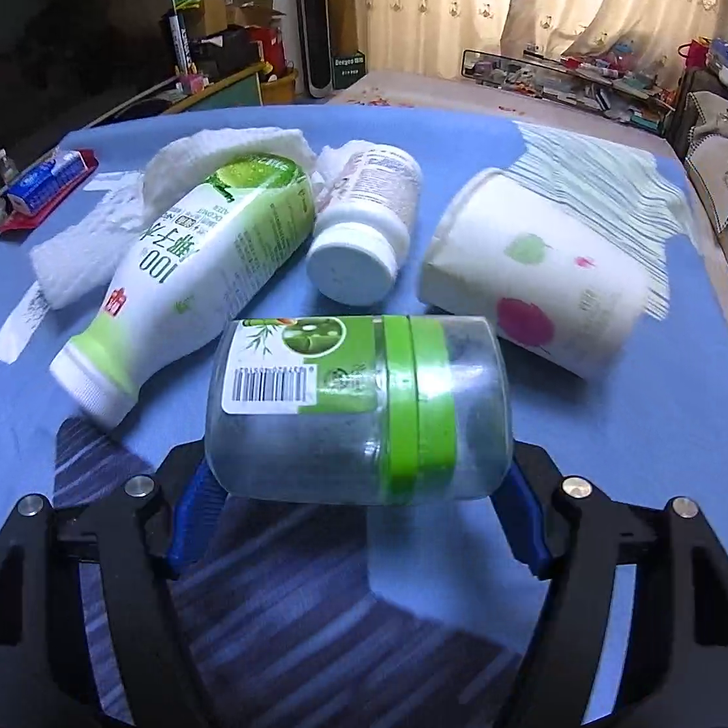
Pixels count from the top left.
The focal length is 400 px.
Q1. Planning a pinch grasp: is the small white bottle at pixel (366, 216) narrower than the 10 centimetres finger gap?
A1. yes

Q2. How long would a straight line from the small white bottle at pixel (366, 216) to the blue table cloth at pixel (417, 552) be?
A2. 13.9 centimetres

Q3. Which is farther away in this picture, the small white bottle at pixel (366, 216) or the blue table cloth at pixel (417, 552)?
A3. the small white bottle

